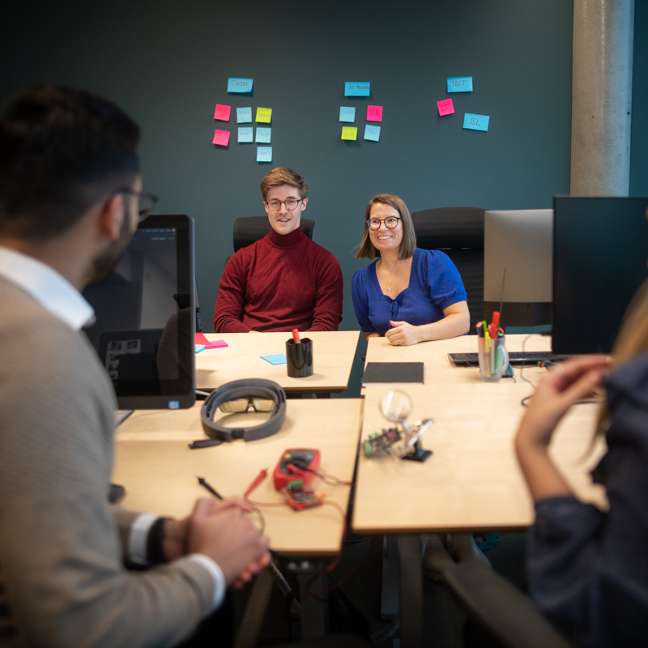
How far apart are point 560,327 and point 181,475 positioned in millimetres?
909

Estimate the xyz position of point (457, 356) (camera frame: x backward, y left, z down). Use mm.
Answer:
(-1662, -425, 105)

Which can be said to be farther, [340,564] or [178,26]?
[178,26]

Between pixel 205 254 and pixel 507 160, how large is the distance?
208 centimetres

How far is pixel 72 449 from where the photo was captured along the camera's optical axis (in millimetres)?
546

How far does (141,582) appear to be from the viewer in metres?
0.62

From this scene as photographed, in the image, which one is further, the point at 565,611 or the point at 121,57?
the point at 121,57

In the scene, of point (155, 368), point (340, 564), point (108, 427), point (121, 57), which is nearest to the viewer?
point (108, 427)

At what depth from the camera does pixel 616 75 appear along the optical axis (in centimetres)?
300

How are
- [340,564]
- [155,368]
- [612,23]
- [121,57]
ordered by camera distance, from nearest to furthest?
[155,368] → [340,564] → [612,23] → [121,57]

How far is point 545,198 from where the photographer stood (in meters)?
3.30

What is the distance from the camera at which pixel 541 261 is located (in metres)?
1.59

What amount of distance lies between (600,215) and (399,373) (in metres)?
0.66

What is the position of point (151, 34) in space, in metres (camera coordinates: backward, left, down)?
(-3.45, 1.14, -1.92)

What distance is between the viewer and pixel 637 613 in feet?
1.60

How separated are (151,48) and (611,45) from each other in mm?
2840

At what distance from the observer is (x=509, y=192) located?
332 centimetres

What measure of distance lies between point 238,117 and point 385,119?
0.97 meters

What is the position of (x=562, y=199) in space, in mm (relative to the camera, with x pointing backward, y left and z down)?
(-1198, -548, -286)

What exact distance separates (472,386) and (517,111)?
99.2 inches

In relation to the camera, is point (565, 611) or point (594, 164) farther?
point (594, 164)

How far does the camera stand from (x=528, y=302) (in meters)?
1.62

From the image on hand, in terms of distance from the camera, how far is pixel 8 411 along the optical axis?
1.75 feet
